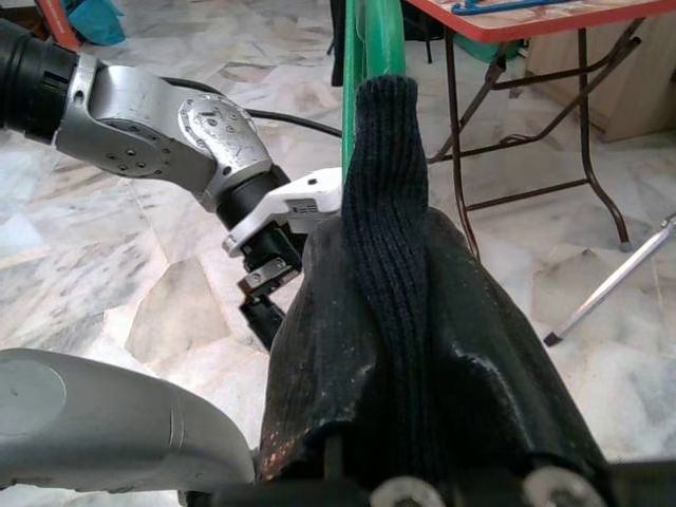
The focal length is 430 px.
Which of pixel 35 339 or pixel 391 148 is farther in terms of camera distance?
pixel 35 339

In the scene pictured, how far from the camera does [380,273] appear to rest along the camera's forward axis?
6.3 cm

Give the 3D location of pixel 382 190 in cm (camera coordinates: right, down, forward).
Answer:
(0.7, -0.9, 6.9)

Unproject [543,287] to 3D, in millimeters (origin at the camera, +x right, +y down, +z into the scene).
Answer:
(509, 99, 1060)

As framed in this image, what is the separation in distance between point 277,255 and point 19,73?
0.164m

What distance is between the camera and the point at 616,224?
3.815 feet

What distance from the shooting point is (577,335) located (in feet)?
3.188

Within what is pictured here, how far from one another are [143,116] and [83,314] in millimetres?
974

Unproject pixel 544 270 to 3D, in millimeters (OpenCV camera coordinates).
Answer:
(532, 59, 1101)

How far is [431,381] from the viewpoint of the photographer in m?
0.061

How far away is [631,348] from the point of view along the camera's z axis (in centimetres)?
94.4

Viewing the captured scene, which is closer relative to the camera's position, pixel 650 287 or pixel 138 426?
pixel 138 426

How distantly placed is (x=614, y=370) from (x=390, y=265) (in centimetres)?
106.9

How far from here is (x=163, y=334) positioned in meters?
1.002

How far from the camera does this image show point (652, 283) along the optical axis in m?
1.050

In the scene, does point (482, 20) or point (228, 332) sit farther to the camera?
point (228, 332)

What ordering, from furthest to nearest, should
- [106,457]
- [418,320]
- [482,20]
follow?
1. [482,20]
2. [106,457]
3. [418,320]

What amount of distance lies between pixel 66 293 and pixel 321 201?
1117mm

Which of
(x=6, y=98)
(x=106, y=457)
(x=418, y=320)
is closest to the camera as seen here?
(x=418, y=320)

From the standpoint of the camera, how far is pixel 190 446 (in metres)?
0.352

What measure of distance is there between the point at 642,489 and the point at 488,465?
0.021 metres

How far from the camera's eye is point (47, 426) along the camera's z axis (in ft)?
0.917

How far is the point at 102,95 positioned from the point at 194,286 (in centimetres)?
89.8
